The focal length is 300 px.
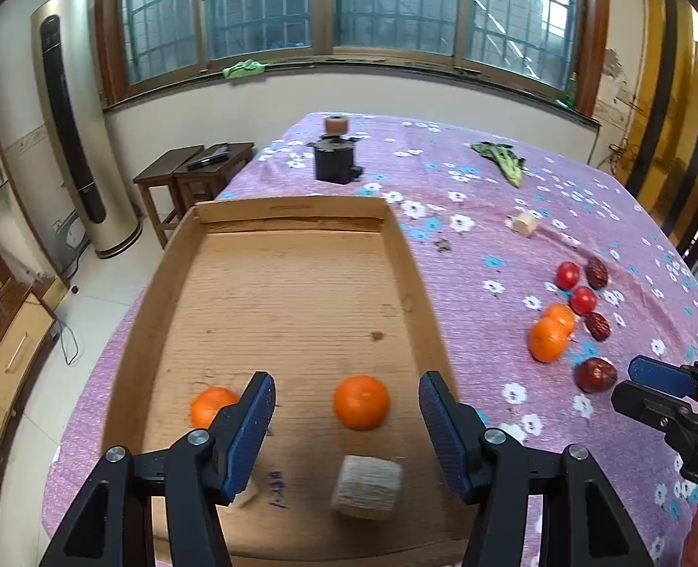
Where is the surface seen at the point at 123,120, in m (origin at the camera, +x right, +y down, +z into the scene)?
(-1.350, -1.013, 1.248)

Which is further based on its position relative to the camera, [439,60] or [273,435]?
[439,60]

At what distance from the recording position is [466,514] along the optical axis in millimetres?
132

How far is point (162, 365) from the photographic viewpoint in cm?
18.9

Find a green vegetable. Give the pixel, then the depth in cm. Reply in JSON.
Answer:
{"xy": [501, 156], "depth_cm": 50.0}

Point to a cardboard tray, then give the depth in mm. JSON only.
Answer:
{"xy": [288, 296], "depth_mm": 246}

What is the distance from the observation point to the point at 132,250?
4.901 feet

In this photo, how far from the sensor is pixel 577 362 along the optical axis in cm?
20.7

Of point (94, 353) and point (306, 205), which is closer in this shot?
point (306, 205)

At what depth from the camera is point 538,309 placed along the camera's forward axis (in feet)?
0.828

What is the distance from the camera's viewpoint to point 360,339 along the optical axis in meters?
0.221

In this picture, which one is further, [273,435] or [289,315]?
[289,315]

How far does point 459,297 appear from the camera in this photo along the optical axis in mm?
261

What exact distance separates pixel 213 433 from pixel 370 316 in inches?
6.86

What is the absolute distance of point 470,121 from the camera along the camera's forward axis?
3.822ft

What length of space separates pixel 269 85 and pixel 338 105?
34.4cm

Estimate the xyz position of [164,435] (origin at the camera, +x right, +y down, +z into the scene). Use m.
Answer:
(-0.121, 0.098, 0.153)

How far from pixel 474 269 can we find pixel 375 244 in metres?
0.105

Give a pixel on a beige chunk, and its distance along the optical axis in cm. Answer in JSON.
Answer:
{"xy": [523, 223], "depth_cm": 31.7}

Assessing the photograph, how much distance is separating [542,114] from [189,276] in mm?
1539
